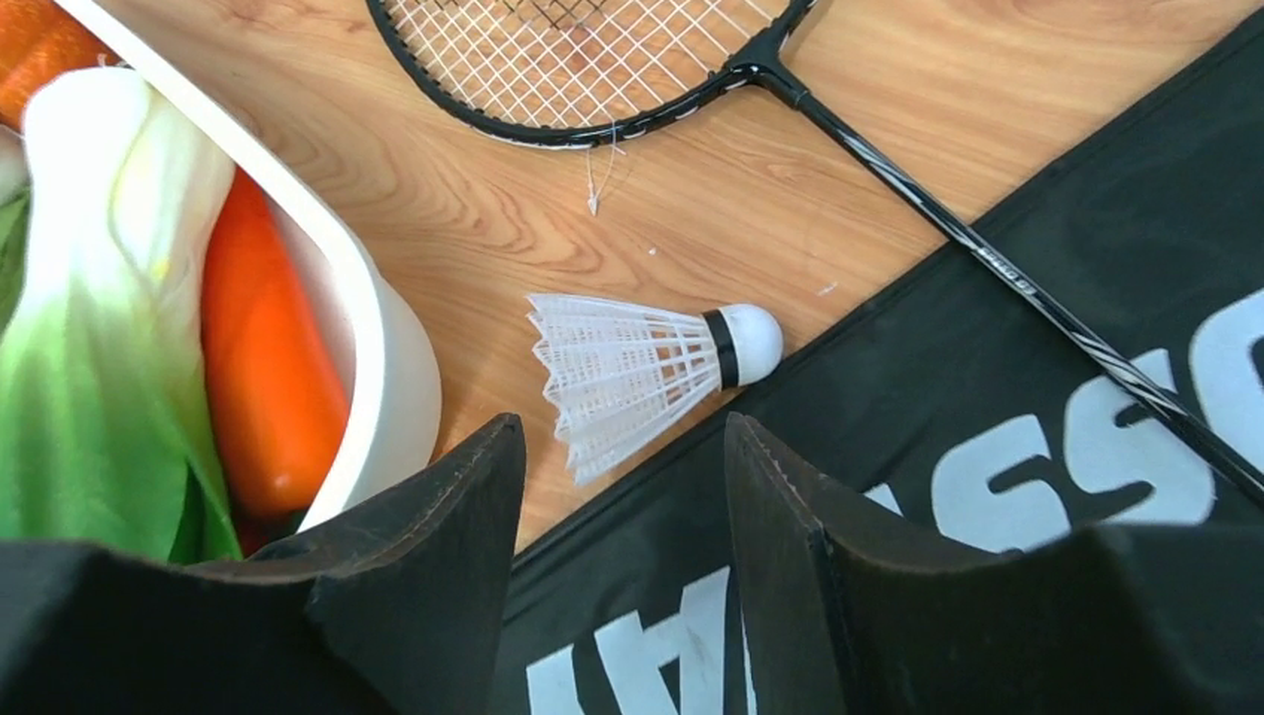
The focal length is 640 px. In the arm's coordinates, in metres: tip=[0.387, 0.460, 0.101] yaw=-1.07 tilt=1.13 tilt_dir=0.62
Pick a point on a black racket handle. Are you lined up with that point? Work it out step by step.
Black racket handle: pixel (1230, 465)
Where the gripper would land if it went straight down: (651, 451)
Gap right in the image ≈ 0.159 m
Gap up in the image ≈ -0.007 m
Image right, in the arm's axes = (cos(yaw), sin(yaw)) = (cos(-1.07), sin(-1.07)) = (0.480, -0.877)
Image up, in the arm's axes = (-sin(yaw), cos(yaw)) = (0.877, 0.480)
Move = gap right × image right + gap up × image up = 0.159 × (0.480, -0.877) + (-0.007) × (0.877, 0.480) = (0.070, -0.143) m
Goal = tip + move = (0.387, 0.460) + (0.070, -0.143) = (0.457, 0.317) m
Length of the move = √(0.070² + (-0.143)²) = 0.159 m
Lined up (within 0.02 m)? 0.159 ≥ 0.02, so no
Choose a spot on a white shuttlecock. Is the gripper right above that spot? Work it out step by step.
White shuttlecock: pixel (638, 358)
Where the gripper would land if it went straight down: (651, 451)
Gap right in the image ≈ 0.001 m
Gap up in the image ≈ 0.026 m
Image right, in the arm's axes = (cos(yaw), sin(yaw)) = (cos(-1.07), sin(-1.07)) = (0.480, -0.877)
Image up, in the arm's axes = (-sin(yaw), cos(yaw)) = (0.877, 0.480)
Move = gap right × image right + gap up × image up = 0.001 × (0.480, -0.877) + 0.026 × (0.877, 0.480) = (0.023, 0.012) m
Goal = tip + move = (0.387, 0.460) + (0.023, 0.012) = (0.410, 0.472) m
Length of the move = √(0.023² + 0.012²) = 0.026 m
Lined up (within 0.02 m)? 0.026 ≥ 0.02, so no
